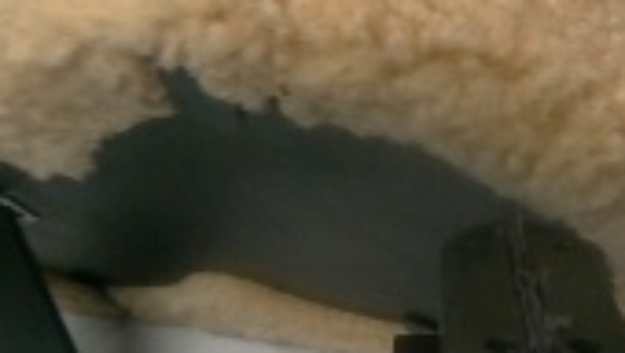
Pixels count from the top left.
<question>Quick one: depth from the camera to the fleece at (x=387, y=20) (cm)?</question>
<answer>8.8 centimeters</answer>
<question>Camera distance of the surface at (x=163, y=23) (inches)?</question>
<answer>3.7 inches</answer>
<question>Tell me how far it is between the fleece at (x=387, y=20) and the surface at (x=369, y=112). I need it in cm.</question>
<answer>1.2 centimeters</answer>
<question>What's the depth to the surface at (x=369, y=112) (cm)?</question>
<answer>9.5 centimeters</answer>
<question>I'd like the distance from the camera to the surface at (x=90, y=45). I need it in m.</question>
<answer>0.100 meters</answer>
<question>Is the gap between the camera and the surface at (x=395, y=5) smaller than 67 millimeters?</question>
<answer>No</answer>
